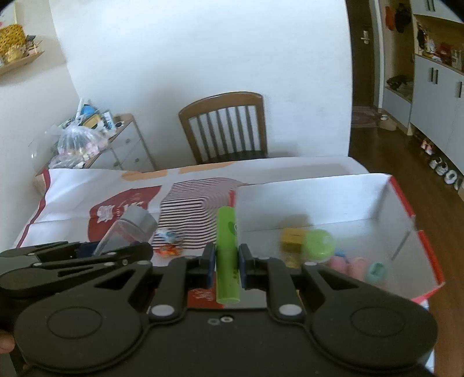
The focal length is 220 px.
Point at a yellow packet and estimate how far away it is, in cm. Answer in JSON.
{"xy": [293, 237], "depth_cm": 33.9}
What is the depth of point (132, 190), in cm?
60.0
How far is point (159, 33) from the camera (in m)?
0.83
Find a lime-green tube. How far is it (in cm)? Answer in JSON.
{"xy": [227, 246], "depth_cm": 13.1}
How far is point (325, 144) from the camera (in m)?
1.21
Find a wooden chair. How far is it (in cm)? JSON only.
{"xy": [228, 127], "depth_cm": 117.8}
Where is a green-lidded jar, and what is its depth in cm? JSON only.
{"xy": [319, 242], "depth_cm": 26.7}
